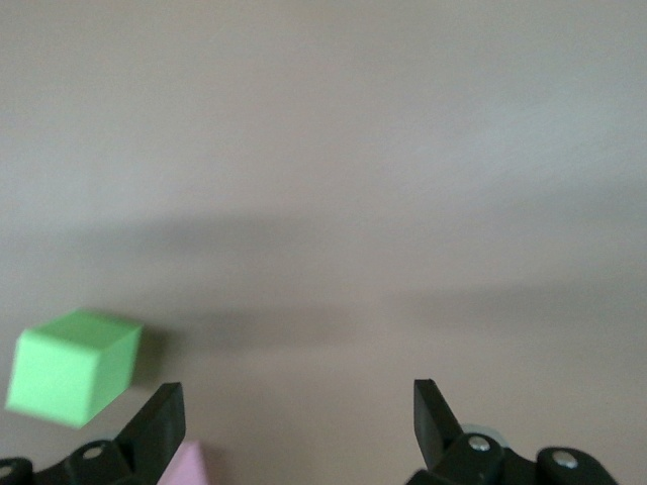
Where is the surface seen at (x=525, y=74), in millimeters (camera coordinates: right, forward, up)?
(151, 295, 129)

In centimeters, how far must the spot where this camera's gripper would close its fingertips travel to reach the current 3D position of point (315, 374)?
18.1

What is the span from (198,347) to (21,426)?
191mm

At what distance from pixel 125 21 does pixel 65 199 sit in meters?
0.154

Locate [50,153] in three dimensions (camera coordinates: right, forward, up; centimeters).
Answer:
(-23.1, 32.4, 7.6)

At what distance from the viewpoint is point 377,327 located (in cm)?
32.8

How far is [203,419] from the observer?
349 millimetres

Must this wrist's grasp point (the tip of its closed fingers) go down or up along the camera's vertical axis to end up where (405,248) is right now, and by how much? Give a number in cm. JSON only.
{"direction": "up", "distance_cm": 5.7}

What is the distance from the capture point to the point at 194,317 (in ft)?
1.101

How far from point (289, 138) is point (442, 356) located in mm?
219

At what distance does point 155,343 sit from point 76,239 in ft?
0.366

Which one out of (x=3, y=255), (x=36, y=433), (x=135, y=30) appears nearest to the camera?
(x=135, y=30)

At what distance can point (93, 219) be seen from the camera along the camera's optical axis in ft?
1.082

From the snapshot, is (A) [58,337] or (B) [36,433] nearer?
(A) [58,337]

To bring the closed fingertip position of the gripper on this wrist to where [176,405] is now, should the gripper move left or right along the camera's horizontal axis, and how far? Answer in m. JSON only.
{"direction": "left", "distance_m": 0.044}

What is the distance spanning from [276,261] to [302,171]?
77mm

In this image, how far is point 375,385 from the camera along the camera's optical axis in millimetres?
335

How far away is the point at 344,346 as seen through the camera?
1.088ft

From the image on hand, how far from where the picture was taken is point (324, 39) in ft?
0.984

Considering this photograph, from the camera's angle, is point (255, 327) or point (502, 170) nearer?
point (502, 170)

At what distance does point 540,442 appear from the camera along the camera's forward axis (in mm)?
333

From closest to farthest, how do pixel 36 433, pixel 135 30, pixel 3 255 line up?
pixel 135 30, pixel 3 255, pixel 36 433

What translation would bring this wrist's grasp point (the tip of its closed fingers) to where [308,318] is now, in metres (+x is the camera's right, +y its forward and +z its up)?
(-0.004, 0.166, -0.003)

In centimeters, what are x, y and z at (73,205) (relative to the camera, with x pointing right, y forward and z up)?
(-21.5, 32.9, 3.3)

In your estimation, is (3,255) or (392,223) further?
(3,255)

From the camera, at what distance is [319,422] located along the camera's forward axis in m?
0.343

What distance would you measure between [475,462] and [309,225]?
0.239 meters
